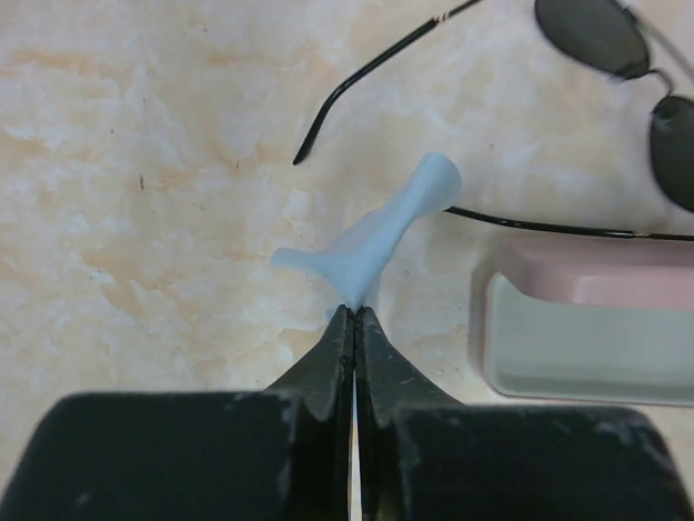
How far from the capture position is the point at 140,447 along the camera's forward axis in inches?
1.26

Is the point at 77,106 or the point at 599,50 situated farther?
the point at 77,106

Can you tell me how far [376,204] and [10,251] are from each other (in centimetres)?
21.3

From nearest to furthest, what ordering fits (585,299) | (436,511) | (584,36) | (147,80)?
(436,511)
(585,299)
(584,36)
(147,80)

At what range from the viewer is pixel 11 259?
0.25m

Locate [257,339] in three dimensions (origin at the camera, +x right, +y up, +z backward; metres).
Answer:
(-0.050, -0.043, -0.240)

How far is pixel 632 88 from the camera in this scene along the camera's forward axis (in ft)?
0.73

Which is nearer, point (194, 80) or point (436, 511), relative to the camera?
point (436, 511)

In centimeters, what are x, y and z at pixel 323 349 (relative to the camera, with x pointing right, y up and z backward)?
(-0.6, -2.2, -10.6)

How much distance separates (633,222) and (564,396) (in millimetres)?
98

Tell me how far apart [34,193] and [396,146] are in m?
0.21

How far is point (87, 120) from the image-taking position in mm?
247

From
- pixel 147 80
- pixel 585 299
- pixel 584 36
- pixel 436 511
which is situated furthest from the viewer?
pixel 147 80

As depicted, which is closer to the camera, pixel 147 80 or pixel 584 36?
pixel 584 36

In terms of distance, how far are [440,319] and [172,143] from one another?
0.18 m

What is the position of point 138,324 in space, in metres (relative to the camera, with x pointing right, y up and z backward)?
(-0.118, -0.036, -0.246)

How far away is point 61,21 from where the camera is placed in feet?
0.81

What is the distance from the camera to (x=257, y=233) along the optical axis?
0.24 meters

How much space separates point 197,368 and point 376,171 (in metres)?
0.15

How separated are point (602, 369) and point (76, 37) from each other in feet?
1.13

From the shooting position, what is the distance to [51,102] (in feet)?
0.82

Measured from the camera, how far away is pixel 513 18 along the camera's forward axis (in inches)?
8.92

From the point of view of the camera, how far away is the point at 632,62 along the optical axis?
0.22 m
